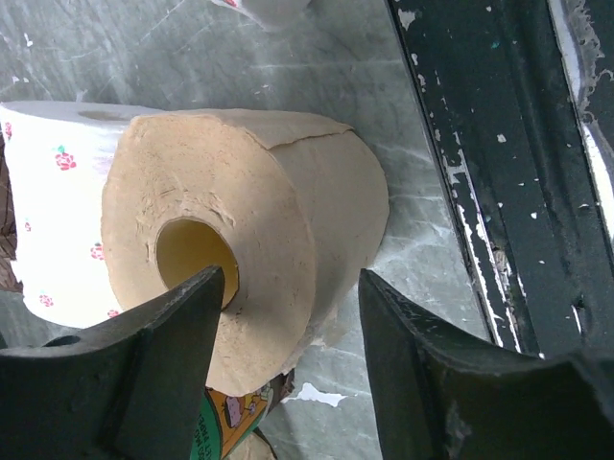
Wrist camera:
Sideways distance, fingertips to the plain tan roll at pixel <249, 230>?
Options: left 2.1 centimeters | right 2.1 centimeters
left 2.1 centimeters
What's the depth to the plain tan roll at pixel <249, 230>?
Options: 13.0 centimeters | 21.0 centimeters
13.0 centimeters
